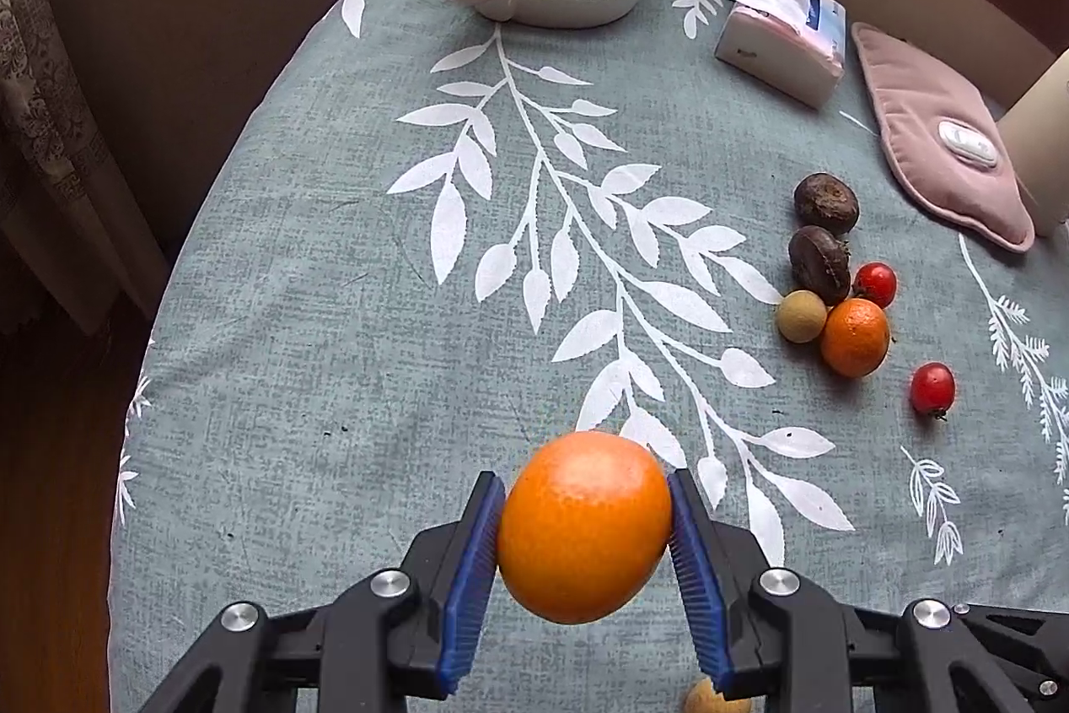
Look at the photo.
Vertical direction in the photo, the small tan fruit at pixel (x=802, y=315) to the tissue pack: up.
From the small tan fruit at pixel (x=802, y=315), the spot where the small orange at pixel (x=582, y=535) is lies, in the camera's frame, 10.6 centimeters left, 5.4 centimeters down and 13.9 centimeters back.
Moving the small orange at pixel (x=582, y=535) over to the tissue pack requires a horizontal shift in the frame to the right.
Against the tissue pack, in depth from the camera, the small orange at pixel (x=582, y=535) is closer.
